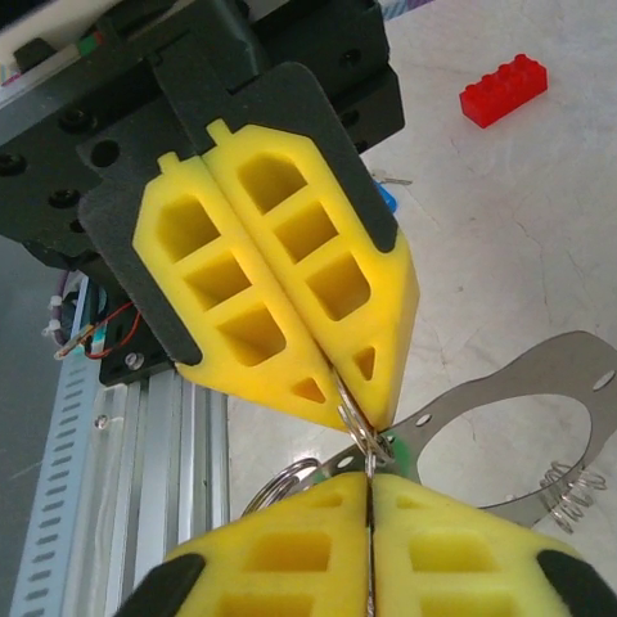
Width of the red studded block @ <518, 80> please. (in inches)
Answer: Roughly 1.3 in.
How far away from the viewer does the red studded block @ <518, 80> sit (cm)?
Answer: Roughly 39.8 cm.
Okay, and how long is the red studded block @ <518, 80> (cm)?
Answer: Roughly 6.8 cm.
